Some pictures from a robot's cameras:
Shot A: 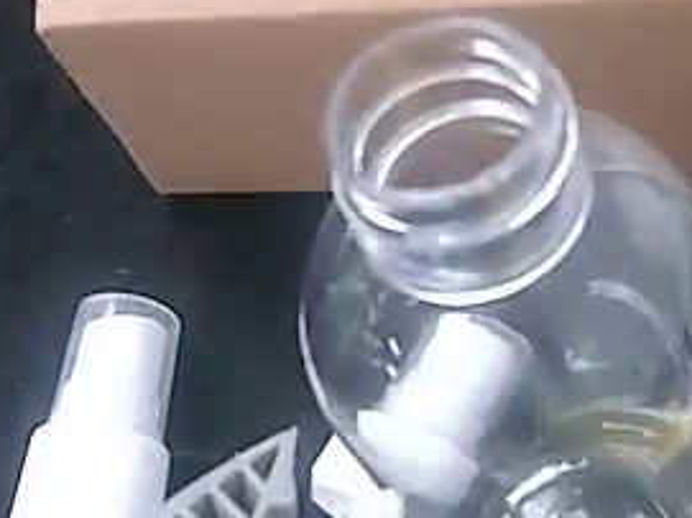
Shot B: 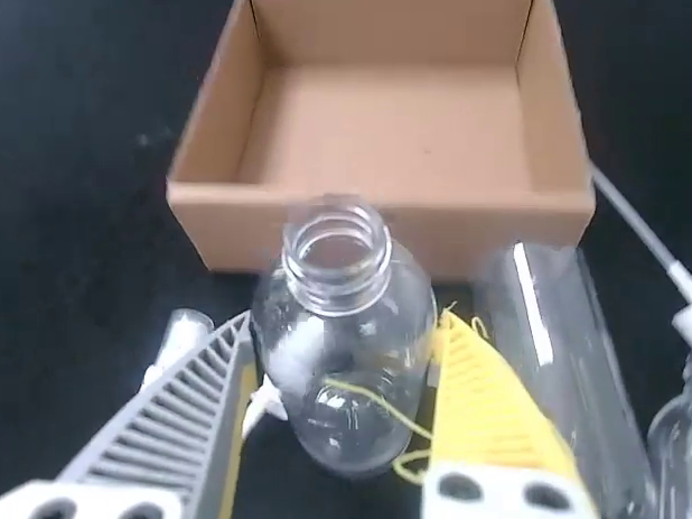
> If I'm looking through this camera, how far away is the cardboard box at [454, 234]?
19.5 centimetres
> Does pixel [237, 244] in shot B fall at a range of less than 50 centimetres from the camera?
yes
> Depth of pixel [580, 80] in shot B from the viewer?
30.3 centimetres
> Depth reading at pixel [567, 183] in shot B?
19.7 centimetres
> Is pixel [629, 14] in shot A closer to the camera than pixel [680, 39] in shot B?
yes
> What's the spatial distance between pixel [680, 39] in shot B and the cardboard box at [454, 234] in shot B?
24.1 centimetres
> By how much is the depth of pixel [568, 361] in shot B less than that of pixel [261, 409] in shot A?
5.2 centimetres
